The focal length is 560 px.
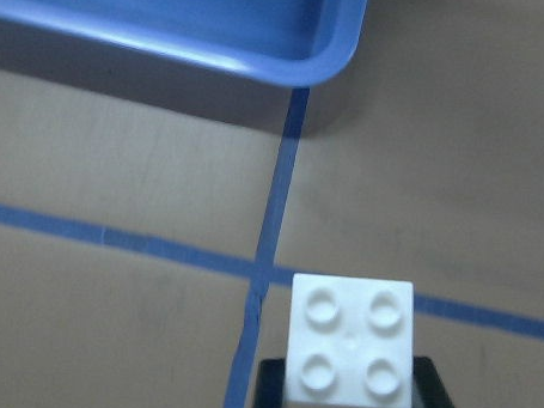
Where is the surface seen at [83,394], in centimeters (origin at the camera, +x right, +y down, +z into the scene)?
(-8.9, 9.0, 27.1)

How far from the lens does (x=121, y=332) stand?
0.28 meters

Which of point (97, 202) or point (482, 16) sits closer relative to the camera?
point (97, 202)

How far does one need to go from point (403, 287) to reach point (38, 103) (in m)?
0.25

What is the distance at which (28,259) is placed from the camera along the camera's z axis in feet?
0.95

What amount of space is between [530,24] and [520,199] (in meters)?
0.12

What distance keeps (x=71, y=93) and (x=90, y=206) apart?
0.224 feet

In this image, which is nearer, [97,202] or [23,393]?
[23,393]

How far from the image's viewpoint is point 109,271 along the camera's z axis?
0.29m

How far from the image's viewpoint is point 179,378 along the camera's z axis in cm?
27.4

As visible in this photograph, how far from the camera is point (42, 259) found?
0.29 m

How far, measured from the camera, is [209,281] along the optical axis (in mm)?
289

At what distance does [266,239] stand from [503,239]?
13.1 cm

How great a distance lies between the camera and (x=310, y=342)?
0.14 metres

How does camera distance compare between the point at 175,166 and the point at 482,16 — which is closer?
the point at 175,166

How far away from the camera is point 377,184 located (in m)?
0.31

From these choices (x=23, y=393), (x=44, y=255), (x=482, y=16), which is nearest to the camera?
(x=23, y=393)

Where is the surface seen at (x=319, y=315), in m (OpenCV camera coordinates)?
(0.012, 0.028, 0.140)

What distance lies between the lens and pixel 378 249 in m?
0.30

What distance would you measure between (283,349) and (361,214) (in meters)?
0.08

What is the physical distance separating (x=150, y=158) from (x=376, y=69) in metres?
0.14

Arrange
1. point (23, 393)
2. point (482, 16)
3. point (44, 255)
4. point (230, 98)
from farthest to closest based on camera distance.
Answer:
point (482, 16)
point (230, 98)
point (44, 255)
point (23, 393)

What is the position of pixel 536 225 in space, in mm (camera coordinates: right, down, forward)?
(148, 12, 304)
